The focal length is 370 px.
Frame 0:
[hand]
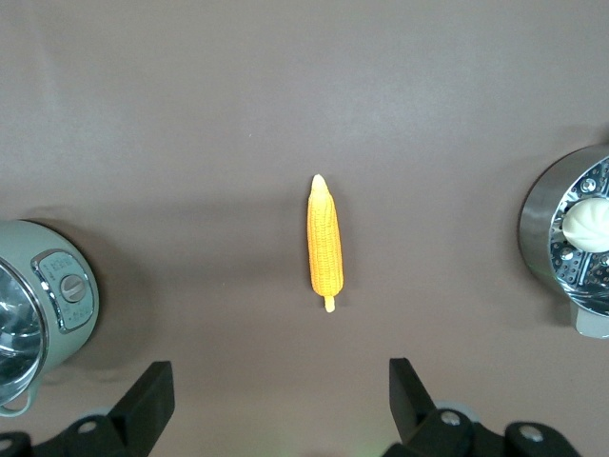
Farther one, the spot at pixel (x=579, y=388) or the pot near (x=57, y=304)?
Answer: the spot at pixel (x=579, y=388)
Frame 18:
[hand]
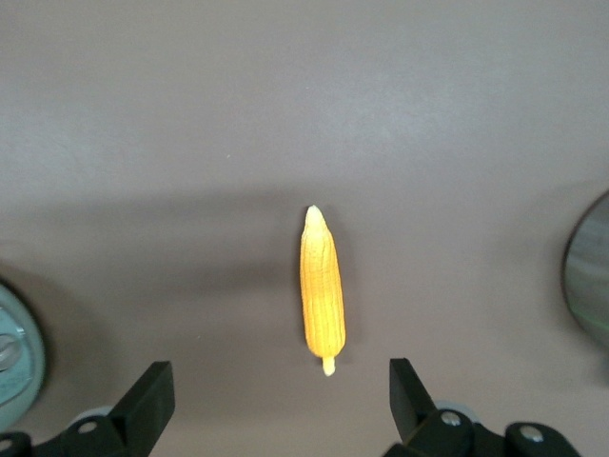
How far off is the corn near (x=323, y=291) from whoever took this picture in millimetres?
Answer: 426 mm
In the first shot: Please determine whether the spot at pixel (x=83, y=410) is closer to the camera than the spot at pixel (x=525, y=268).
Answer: no
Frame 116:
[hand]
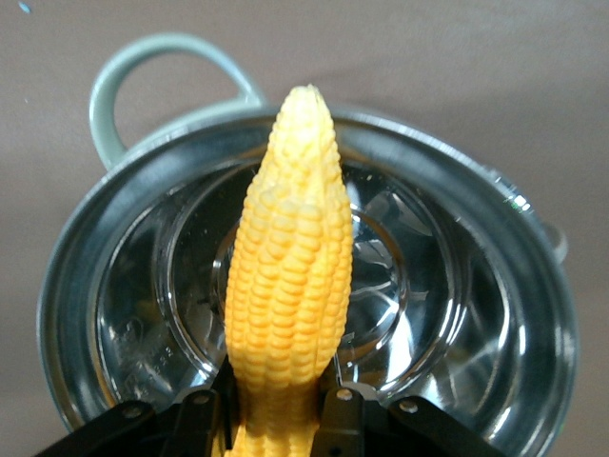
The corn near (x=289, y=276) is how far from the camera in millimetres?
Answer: 114 mm
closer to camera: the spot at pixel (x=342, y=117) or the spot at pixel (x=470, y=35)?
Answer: the spot at pixel (x=342, y=117)
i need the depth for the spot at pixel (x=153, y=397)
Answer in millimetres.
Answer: 205 mm
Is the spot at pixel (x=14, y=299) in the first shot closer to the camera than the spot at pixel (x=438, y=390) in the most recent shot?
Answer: no
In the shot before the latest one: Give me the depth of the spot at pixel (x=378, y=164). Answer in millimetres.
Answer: 428 mm
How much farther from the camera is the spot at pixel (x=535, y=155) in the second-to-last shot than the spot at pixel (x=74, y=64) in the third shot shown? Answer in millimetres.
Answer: 165 mm
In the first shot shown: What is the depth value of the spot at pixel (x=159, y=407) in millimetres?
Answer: 137 mm
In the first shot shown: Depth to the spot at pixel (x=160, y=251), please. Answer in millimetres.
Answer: 597 mm
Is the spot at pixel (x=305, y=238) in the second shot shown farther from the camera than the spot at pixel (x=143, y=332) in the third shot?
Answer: yes
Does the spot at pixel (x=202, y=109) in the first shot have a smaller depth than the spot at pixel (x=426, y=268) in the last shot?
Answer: no
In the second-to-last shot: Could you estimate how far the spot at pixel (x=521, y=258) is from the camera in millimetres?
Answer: 443 mm
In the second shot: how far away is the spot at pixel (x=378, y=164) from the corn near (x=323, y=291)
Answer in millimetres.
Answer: 161 mm
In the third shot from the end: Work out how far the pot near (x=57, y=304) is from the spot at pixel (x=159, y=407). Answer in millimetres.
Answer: 470 mm
